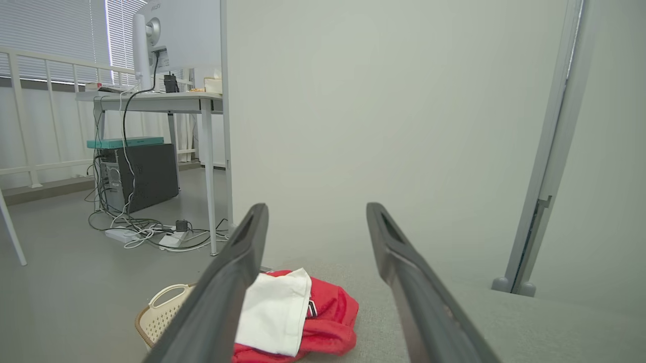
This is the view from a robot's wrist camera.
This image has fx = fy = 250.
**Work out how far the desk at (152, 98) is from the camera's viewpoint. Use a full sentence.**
The z-distance from the camera to the desk at (152, 98) is 120.5 cm.

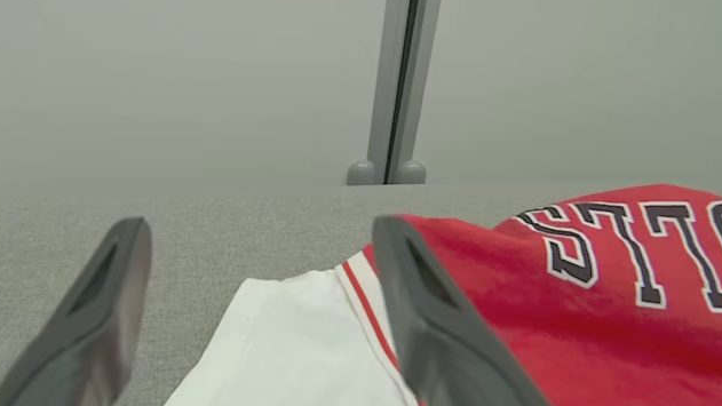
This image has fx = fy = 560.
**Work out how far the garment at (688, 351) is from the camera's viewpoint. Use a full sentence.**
The z-distance from the camera to the garment at (688, 351) is 27.5 cm.

